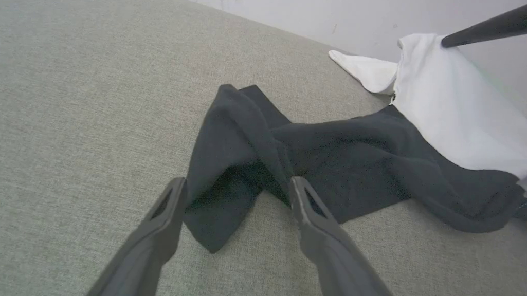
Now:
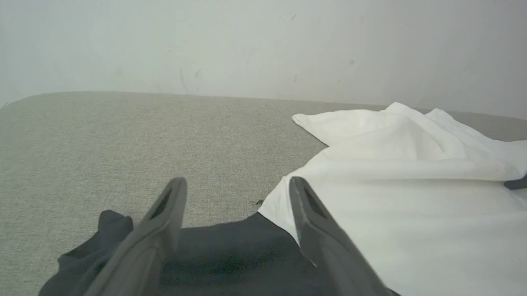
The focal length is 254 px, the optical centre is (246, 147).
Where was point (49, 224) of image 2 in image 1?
[95, 69]
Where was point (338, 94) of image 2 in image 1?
[371, 56]
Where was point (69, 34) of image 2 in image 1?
out of view
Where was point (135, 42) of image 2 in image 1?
out of view
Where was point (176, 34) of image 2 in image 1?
out of view
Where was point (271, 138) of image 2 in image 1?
[305, 61]
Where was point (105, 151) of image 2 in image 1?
[148, 30]
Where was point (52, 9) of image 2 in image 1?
out of view
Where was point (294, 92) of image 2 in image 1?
[329, 42]
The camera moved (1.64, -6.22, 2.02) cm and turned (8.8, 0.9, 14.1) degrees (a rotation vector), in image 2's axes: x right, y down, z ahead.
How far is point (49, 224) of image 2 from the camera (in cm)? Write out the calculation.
Match in image 1: (95, 69)
Lens distortion: small
Corrected for the turn = (95, 69) rotated by (-8.8, -0.9, -14.1) degrees = (84, 148)
Disparity in y = 148 - 224 = -76 px
Pixels from centre = 148 - 147 = 1 px
Depth = (focal length * move down - pixels from centre * move ahead) / disparity = (254 * (-6.22) - 1 * 2.02) / (-76) = (-1579.88 - 2.02) / (-76) = -1581.9 / (-76) = 20.8 cm
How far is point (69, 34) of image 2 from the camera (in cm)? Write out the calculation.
Match in image 1: out of view, so can't triangulate
Depth by eye ~ 52.8 cm
